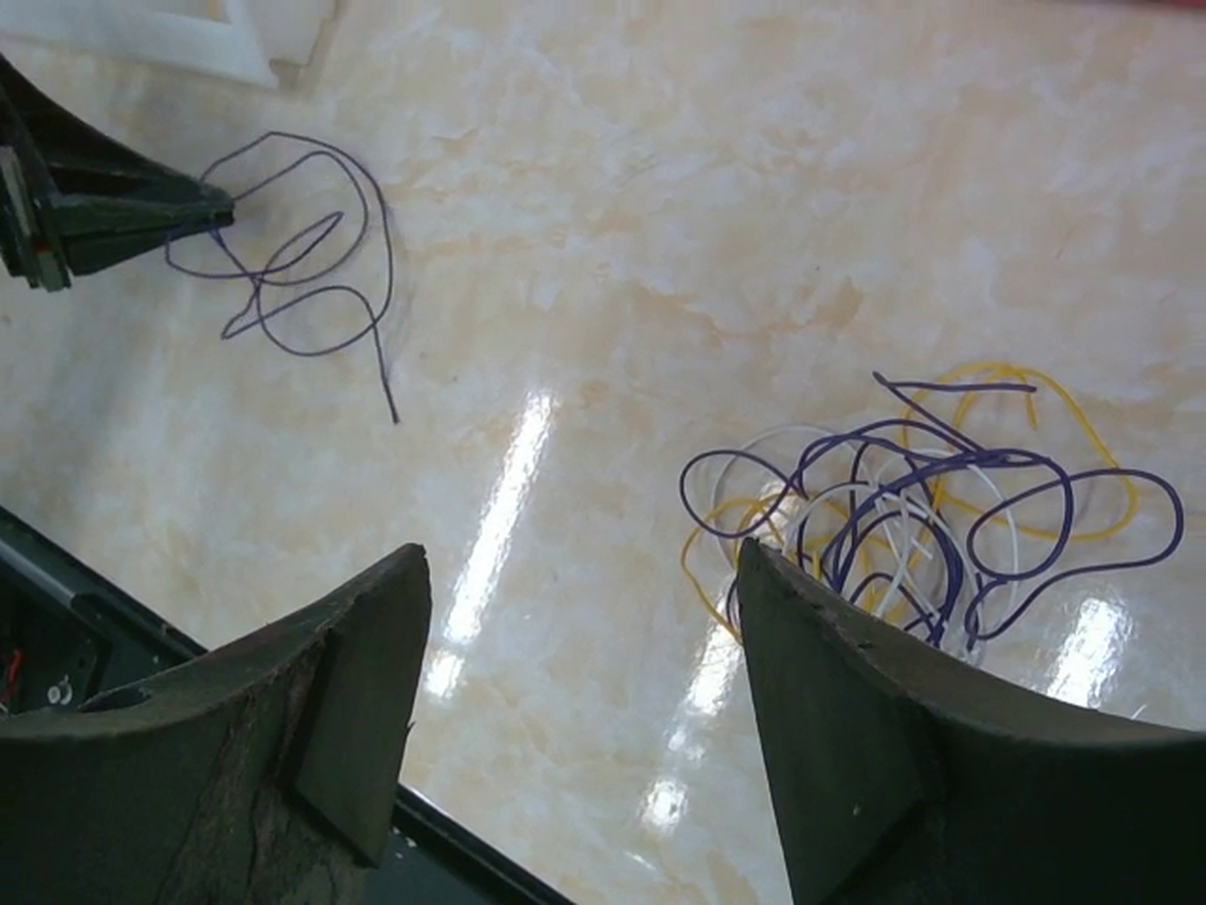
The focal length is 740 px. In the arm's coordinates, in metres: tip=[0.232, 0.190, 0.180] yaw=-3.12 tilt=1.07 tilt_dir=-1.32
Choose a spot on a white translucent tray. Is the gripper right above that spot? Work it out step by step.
White translucent tray: pixel (232, 38)
Spot straight below the gripper: (743, 568)
Offset right in the image ≈ -0.260 m
Offset up in the image ≈ 0.281 m
Image right, in the arm's axes = (cos(yaw), sin(yaw)) = (cos(-3.12), sin(-3.12)) = (-1.000, -0.022)
Image up, in the arm's axes = (-sin(yaw), cos(yaw)) = (0.022, -1.000)
Move = offset right × image right + offset up × image up = -0.260 × (-1.000, -0.022) + 0.281 × (0.022, -1.000) = (0.266, -0.275) m
Goal = tip + move = (0.232, 0.190) + (0.266, -0.275) = (0.498, -0.085) m
Distance to move = √(0.266² + (-0.275)²) = 0.383 m
Lined up (within 0.02 m)? 0.383 ≥ 0.02, so no
